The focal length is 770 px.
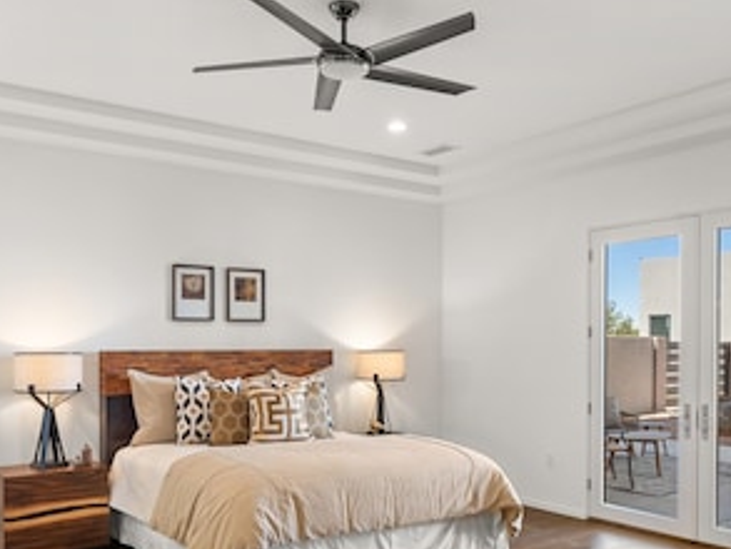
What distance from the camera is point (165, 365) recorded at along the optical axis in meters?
5.59

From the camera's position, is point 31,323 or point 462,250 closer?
point 31,323

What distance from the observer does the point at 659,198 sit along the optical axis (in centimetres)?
558

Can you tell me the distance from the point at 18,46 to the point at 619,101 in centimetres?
350

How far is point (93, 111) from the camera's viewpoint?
501 centimetres

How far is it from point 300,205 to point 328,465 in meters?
2.93

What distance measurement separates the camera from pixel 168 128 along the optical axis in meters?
5.41

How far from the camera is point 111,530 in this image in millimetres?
5037

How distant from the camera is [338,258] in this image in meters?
6.69

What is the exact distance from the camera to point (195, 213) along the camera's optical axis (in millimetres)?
5977

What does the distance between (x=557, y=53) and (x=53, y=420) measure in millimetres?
3770

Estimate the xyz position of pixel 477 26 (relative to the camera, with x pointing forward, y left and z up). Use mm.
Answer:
(3856, -542, 1185)

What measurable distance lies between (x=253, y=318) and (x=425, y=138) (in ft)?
6.36

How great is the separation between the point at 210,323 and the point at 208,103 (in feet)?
5.68

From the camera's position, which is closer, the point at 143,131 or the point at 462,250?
the point at 143,131

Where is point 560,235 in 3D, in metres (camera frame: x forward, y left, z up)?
(6.24, -1.57, 0.29)

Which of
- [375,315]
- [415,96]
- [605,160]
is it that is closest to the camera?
[415,96]

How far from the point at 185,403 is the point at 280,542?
5.89ft

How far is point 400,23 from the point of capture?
382 centimetres

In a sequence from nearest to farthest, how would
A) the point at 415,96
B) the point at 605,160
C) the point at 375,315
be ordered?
the point at 415,96 < the point at 605,160 < the point at 375,315

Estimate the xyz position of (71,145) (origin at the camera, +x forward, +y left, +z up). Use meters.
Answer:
(5.40, 2.02, 0.86)

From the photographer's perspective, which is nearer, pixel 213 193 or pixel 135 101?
pixel 135 101

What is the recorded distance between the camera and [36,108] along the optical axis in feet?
16.1
